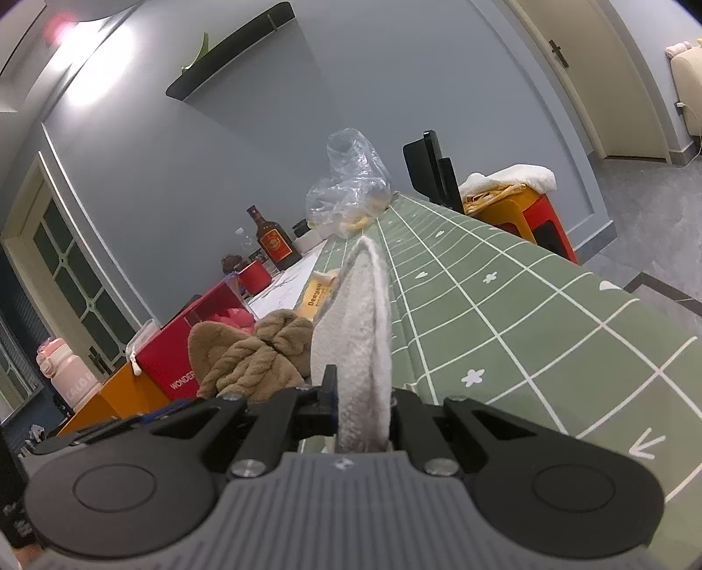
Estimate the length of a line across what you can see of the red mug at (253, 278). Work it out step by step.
Physical size ≈ 8.8 cm
Edge pixels: (244, 286), (265, 269)
Apparent size = √((265 - 244)² + (286 - 269)²) = 27 px
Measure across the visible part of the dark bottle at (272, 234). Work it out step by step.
Physical size ≈ 9.4 cm
Edge pixels: (259, 244), (282, 228)
Apparent size = √((282 - 259)² + (244 - 228)²) = 28 px
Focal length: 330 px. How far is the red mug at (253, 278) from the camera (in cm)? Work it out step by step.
Distance = focal length × physical size / apparent size = 330 × 8.8 / 27 = 107.6 cm
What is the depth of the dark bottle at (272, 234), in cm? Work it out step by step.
Distance = focal length × physical size / apparent size = 330 × 9.4 / 28 = 110.8 cm
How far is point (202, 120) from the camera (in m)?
1.09
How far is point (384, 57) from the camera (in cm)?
100.3
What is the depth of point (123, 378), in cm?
29.8
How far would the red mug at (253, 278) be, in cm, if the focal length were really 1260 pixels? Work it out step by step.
Distance = focal length × physical size / apparent size = 1260 × 8.8 / 27 = 410.7 cm
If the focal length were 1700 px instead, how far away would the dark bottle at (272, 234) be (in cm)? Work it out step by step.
Distance = focal length × physical size / apparent size = 1700 × 9.4 / 28 = 570.7 cm
